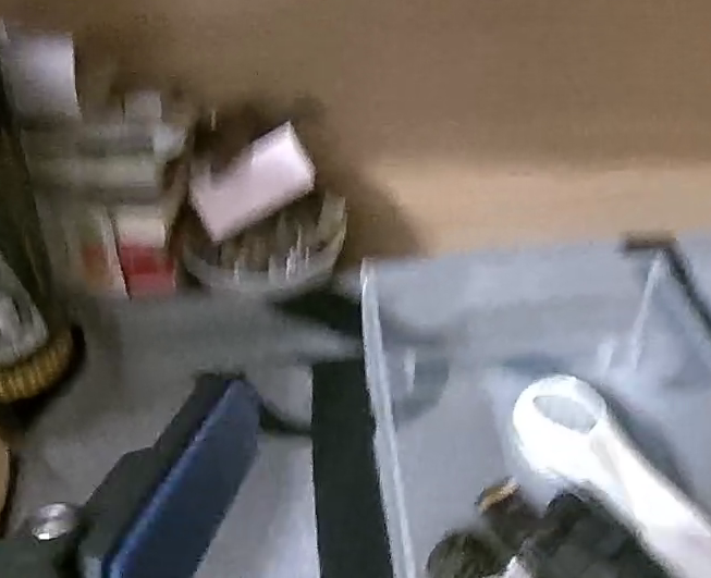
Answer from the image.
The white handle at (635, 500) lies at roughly 27 centimetres from the camera.
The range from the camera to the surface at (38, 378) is 31 centimetres.
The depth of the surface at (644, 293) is 35 centimetres.
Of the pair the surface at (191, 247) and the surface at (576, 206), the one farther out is the surface at (576, 206).
